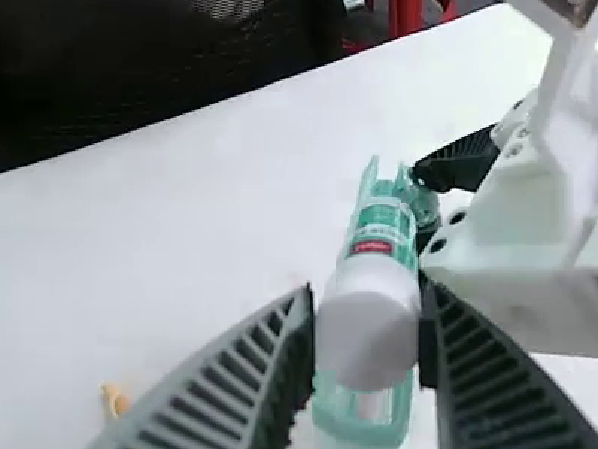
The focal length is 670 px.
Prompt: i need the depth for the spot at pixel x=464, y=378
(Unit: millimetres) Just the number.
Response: 106

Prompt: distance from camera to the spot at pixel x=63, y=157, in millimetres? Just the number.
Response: 609

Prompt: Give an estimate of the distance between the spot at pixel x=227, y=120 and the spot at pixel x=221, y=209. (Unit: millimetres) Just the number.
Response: 103

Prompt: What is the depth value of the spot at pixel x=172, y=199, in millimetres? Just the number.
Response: 558

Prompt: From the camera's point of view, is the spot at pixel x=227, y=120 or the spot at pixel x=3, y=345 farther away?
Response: spot at pixel x=227, y=120

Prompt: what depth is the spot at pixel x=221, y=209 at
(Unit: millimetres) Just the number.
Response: 542

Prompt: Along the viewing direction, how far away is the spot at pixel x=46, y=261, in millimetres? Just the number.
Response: 541

